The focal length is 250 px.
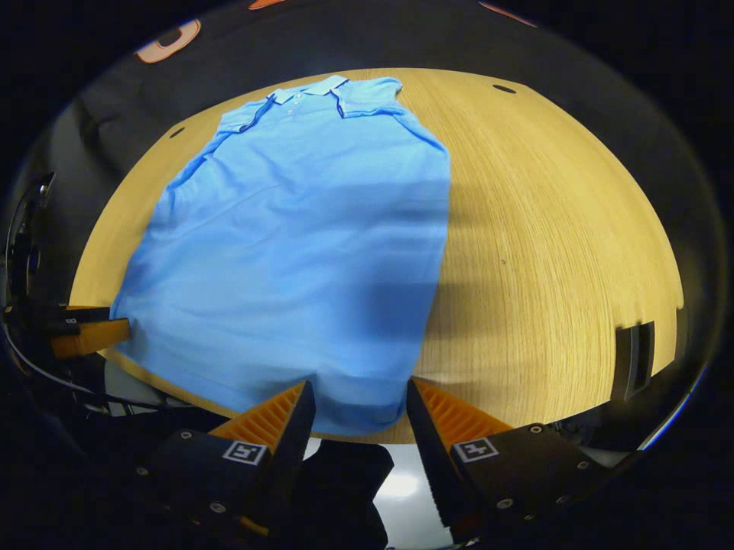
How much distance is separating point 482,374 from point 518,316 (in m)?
0.048

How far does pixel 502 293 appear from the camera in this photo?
14.2 cm

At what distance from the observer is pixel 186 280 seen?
16.1 cm

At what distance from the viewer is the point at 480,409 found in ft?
0.374

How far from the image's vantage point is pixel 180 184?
0.220m

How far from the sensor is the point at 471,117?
0.240 meters

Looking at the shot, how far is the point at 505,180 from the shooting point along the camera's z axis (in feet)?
0.600

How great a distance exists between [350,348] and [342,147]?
208mm

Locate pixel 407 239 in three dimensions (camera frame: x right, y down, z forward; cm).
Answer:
(2.7, -2.7, 16.0)

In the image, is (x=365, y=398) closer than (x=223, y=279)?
Yes

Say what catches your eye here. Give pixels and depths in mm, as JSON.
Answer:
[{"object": "table", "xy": [552, 229], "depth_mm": 157}]

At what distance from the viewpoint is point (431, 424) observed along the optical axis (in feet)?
0.284

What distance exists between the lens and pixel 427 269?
0.496 ft

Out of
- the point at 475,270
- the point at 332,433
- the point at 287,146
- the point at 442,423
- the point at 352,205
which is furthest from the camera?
the point at 287,146

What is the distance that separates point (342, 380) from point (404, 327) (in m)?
0.050

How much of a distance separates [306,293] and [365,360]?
0.058 metres

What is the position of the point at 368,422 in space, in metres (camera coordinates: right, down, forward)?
(0.002, 0.096, 0.117)

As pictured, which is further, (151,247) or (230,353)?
(151,247)
